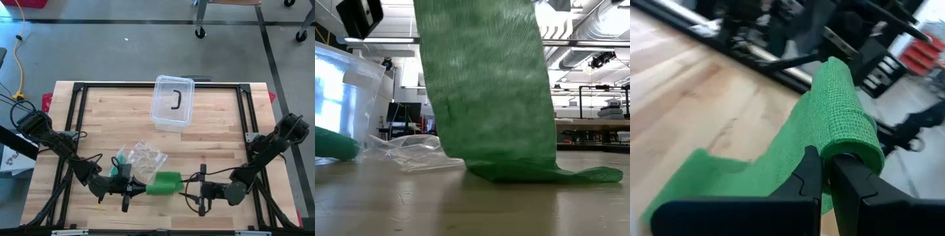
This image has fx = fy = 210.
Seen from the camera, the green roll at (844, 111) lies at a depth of 11.1 cm.
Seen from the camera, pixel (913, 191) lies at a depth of 200.7 cm.
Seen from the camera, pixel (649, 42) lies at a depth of 47.1 cm.
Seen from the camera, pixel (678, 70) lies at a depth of 44.2 cm.
